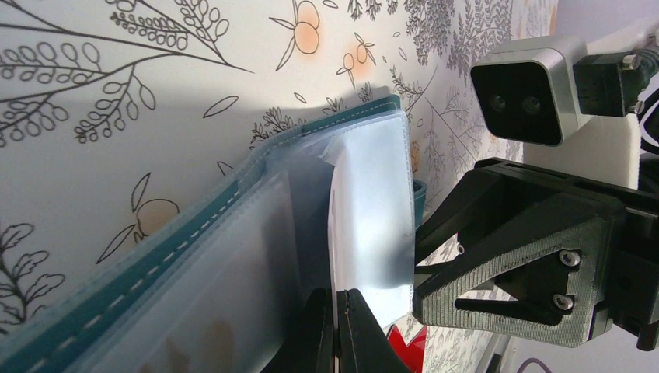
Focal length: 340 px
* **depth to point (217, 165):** 8 cm
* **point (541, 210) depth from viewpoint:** 14 cm
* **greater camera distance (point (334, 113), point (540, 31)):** Point (540, 31)
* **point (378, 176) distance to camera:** 12 cm
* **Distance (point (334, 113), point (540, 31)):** 42 cm
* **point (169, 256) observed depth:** 7 cm
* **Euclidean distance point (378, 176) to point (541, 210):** 7 cm
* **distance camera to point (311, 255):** 11 cm
